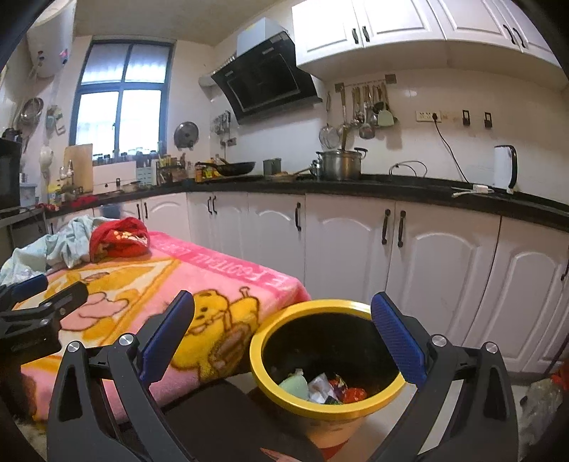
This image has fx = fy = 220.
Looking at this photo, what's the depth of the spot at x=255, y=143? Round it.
1.8 m or so.

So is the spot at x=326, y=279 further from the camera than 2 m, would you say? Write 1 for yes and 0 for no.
0

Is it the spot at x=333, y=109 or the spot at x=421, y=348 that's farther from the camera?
The spot at x=333, y=109 is the more distant one.

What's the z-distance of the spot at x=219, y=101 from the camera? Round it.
It's about 2.1 m away.

